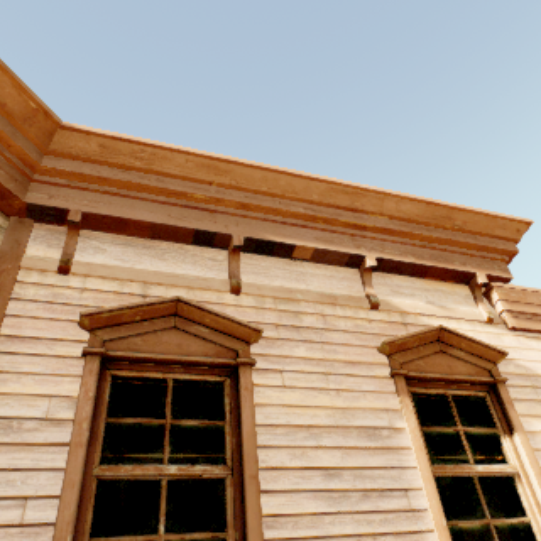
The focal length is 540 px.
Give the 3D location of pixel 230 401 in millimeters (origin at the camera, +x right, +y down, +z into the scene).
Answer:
(-278, 1004, 4285)

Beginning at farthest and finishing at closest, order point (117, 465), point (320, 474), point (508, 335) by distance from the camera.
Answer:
point (508, 335), point (320, 474), point (117, 465)

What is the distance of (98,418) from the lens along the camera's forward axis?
12.9 feet

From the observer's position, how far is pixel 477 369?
518 cm

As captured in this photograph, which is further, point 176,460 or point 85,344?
point 176,460

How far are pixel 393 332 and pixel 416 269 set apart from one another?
0.92 metres

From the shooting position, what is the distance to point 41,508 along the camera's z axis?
11.3ft

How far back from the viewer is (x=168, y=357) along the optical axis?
4286mm

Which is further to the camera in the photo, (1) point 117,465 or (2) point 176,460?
(2) point 176,460

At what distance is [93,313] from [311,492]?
6.80ft

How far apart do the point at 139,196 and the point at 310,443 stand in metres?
2.65

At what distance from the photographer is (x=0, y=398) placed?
3.81 metres

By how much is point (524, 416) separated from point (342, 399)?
188 cm

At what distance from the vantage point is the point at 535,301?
595 centimetres

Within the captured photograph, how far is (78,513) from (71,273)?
1.87 metres

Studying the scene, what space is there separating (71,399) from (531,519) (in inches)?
147

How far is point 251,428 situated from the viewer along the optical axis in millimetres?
4098

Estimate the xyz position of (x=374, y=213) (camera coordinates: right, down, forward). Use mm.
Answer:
(1152, -616, 5760)

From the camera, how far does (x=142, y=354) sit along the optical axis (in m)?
4.25

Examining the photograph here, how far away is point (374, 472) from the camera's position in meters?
4.15

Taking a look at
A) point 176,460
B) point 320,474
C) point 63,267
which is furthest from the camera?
point 176,460

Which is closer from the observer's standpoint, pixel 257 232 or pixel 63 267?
pixel 63 267

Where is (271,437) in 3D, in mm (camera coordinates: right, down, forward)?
(32, 1237, 4124)
